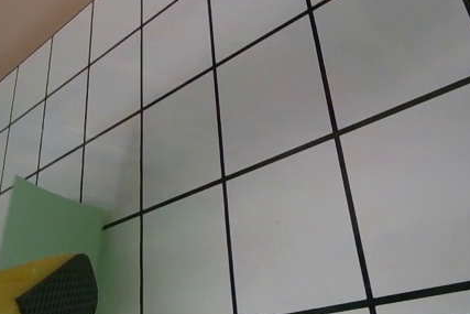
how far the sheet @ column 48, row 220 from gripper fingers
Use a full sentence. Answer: The separation between the fingertips and the sheet @ column 48, row 220 measures 34.2 centimetres.
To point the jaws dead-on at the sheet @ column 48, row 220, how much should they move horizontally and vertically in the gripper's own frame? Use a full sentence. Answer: To line the gripper up with the sheet @ column 48, row 220 in its own frame, it should move 20.5 centimetres to the left and 16.8 centimetres down.
